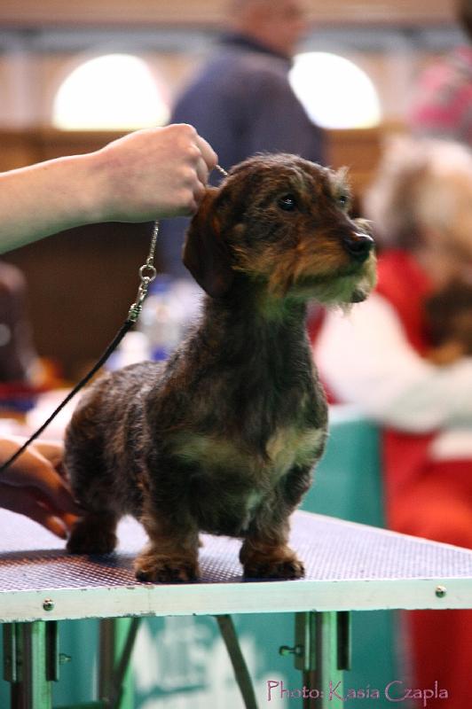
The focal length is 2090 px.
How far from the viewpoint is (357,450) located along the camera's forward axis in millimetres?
5488

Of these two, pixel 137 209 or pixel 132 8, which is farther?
pixel 132 8

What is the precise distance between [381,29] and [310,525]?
1471 centimetres

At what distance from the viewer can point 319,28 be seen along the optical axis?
17879 millimetres

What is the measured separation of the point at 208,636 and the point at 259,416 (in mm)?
2582

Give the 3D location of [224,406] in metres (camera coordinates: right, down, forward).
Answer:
(-0.01, 0.06, 2.48)

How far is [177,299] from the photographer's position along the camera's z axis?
6.61 m

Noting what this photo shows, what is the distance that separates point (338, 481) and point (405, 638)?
0.52 meters

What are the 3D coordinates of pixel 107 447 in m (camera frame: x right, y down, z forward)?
(-0.18, 0.13, 2.88)

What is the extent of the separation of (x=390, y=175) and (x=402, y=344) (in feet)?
2.80

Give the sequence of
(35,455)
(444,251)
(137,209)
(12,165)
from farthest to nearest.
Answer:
1. (12,165)
2. (444,251)
3. (35,455)
4. (137,209)

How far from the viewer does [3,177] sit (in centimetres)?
256

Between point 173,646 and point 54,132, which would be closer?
point 173,646

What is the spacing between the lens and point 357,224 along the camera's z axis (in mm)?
2560

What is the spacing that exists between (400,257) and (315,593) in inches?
146

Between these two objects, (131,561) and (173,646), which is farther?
(173,646)

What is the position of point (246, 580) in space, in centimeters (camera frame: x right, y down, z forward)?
(1, 28, 257)

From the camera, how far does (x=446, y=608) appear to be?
2.57m

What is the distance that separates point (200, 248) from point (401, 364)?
3.10 meters

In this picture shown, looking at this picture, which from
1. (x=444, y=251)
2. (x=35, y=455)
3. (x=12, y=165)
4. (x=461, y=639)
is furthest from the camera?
(x=12, y=165)

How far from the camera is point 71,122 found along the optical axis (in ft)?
57.4

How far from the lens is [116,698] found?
393 centimetres

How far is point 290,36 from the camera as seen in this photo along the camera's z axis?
7525 millimetres
